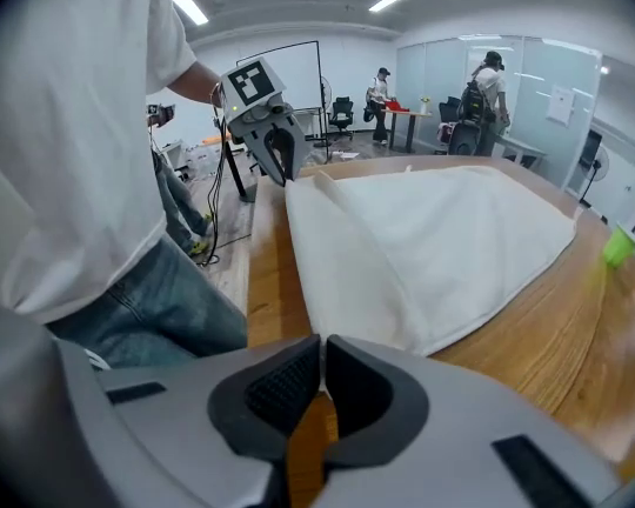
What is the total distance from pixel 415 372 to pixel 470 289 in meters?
0.130

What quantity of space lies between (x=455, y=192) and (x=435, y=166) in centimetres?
18.0

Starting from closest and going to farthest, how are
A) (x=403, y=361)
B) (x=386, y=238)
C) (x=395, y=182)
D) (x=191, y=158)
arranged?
(x=403, y=361) < (x=386, y=238) < (x=395, y=182) < (x=191, y=158)

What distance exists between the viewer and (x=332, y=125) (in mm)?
3902

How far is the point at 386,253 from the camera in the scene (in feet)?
0.553

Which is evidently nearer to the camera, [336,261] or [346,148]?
[336,261]

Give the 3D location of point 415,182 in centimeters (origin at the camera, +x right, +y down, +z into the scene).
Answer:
(17.8, -12.9, 28.0)

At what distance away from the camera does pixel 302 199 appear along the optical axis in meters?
0.230

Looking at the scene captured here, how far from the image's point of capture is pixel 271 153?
0.260 metres

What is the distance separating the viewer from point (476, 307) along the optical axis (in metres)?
0.125

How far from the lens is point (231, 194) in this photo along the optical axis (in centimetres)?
228.6

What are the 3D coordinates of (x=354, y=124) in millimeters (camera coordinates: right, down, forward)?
(972, -3513, 4042)

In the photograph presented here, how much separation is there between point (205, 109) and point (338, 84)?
3.389 meters

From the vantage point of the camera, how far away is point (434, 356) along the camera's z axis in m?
0.114

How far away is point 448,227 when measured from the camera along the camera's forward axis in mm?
188

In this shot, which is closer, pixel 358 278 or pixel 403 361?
pixel 403 361

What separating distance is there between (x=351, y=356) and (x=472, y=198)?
0.334 metres

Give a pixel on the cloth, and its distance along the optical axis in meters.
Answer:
[447,233], 0.181 meters
